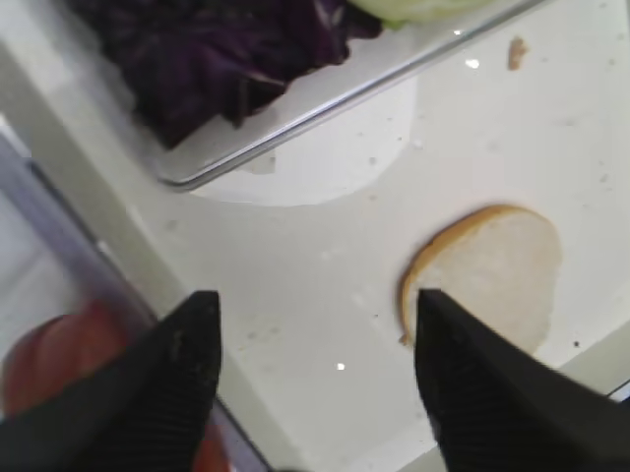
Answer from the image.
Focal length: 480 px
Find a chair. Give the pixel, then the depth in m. Not visible
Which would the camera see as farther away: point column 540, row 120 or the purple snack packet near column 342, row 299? Purple snack packet not visible
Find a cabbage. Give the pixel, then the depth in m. column 218, row 58, 0.146 metres
